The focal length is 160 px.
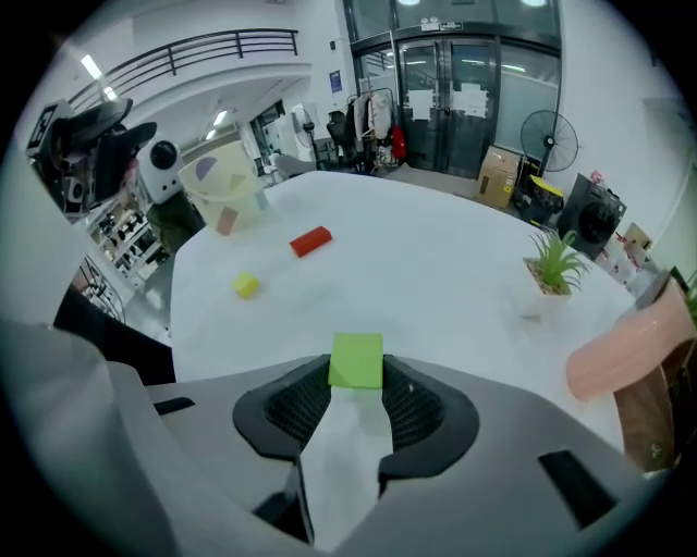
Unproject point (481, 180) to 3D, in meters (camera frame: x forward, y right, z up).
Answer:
(1.673, 1.641, 1.290)

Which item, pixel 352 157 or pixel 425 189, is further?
pixel 352 157

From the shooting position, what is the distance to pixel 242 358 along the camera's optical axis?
0.15 meters

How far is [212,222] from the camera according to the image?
30.7 centimetres

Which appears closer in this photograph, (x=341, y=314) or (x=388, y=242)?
(x=341, y=314)

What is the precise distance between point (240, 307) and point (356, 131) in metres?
3.49

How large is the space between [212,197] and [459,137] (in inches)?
134.66

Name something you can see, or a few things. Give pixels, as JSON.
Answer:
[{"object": "light green block", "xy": [356, 360]}]

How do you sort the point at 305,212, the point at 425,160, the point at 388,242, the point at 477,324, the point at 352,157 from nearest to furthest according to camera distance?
the point at 477,324, the point at 388,242, the point at 305,212, the point at 352,157, the point at 425,160

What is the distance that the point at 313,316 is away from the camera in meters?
0.17

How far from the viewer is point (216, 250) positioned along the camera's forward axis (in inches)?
11.92

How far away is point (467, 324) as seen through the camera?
0.14m

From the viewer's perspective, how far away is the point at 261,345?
0.15m

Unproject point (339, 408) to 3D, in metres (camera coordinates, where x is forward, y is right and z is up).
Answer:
(0.112, -0.015, -0.106)

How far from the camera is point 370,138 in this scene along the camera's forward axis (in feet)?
7.59

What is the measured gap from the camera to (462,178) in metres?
2.37

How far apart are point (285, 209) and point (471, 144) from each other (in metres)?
3.28

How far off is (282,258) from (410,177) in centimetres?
297.7
